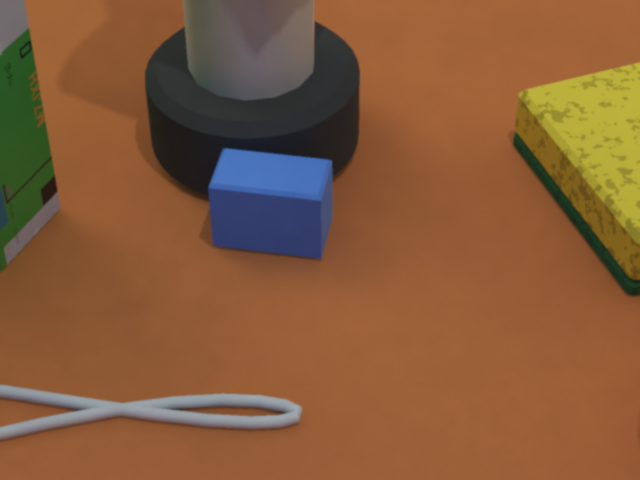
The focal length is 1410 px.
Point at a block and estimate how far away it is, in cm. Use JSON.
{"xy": [271, 203], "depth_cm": 45.2}
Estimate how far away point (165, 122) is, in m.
0.477
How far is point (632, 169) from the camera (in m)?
0.460
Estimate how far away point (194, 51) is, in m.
0.471
